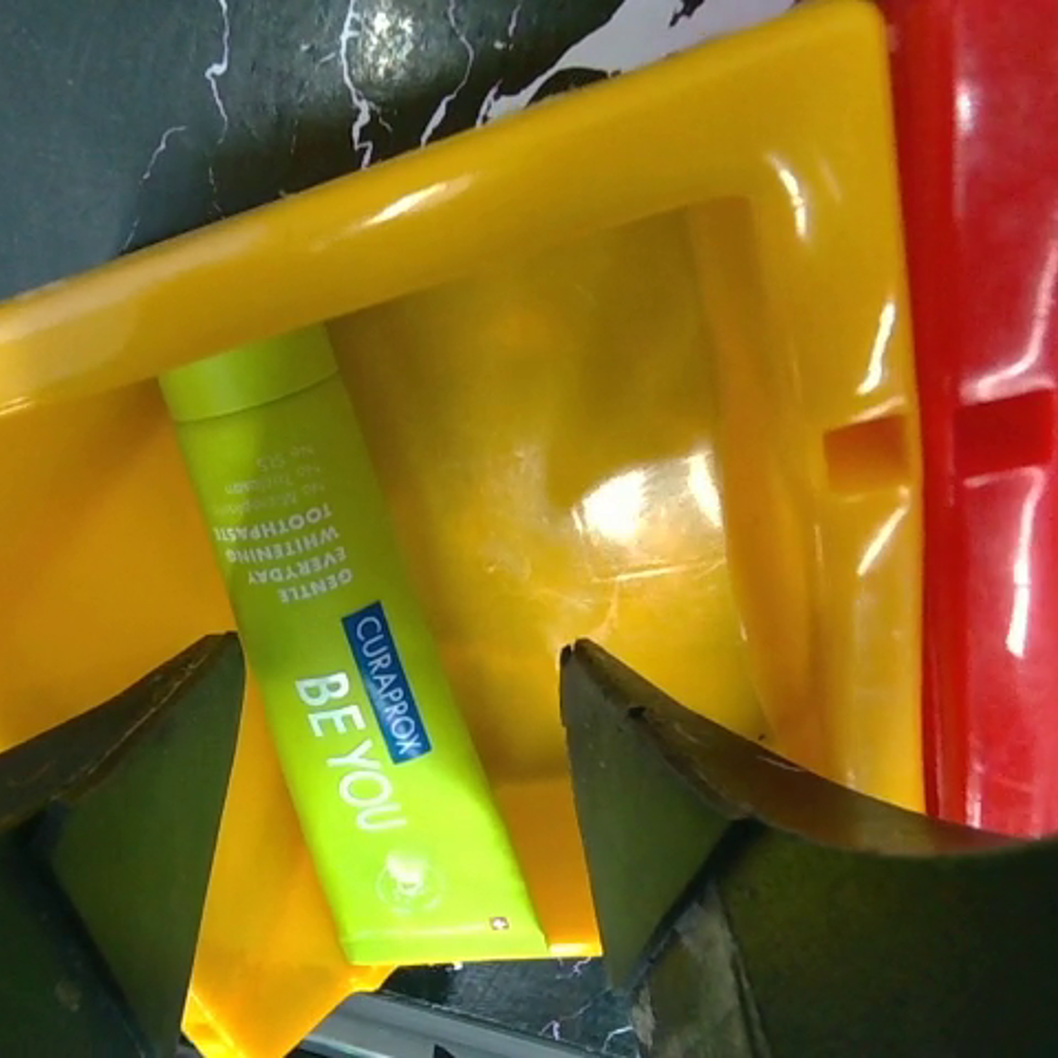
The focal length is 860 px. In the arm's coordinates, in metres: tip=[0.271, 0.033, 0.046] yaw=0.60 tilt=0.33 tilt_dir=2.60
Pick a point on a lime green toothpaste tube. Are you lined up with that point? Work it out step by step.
Lime green toothpaste tube: pixel (402, 827)
Spot straight below the gripper: (397, 648)
Error right in the image ≈ 0.003 m
Error up in the image ≈ -0.036 m
Image right, in the arm's axes = (cos(yaw), sin(yaw)) = (cos(0.60), sin(0.60)) = (0.825, 0.565)
Image up, in the arm's axes = (-sin(yaw), cos(yaw)) = (-0.565, 0.825)
Move = error right * image right + error up * image up = 0.003 * (0.825, 0.565) + (-0.036) * (-0.565, 0.825) = (0.023, -0.028) m
Goal = tip + move = (0.271, 0.033) + (0.023, -0.028) = (0.294, 0.005) m
Distance to move = sqrt(0.023^2 + (-0.028)^2) = 0.036 m
Lined up (within 0.02 m)? 0.036 >= 0.02, so no
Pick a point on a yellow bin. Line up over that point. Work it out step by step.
Yellow bin: pixel (613, 307)
Spot straight below the gripper: (397, 648)
Error right in the image ≈ 0.031 m
Error up in the image ≈ 0.051 m
Image right, in the arm's axes = (cos(yaw), sin(yaw)) = (cos(0.60), sin(0.60)) = (0.825, 0.565)
Image up, in the arm's axes = (-sin(yaw), cos(yaw)) = (-0.565, 0.825)
Move = error right * image right + error up * image up = 0.031 * (0.825, 0.565) + 0.051 * (-0.565, 0.825) = (-0.003, 0.060) m
Goal = tip + move = (0.271, 0.033) + (-0.003, 0.060) = (0.268, 0.093) m
Distance to move = sqrt((-0.003)^2 + 0.060^2) = 0.060 m
Lined up already (within 0.02 m)? 0.060 >= 0.02, so no
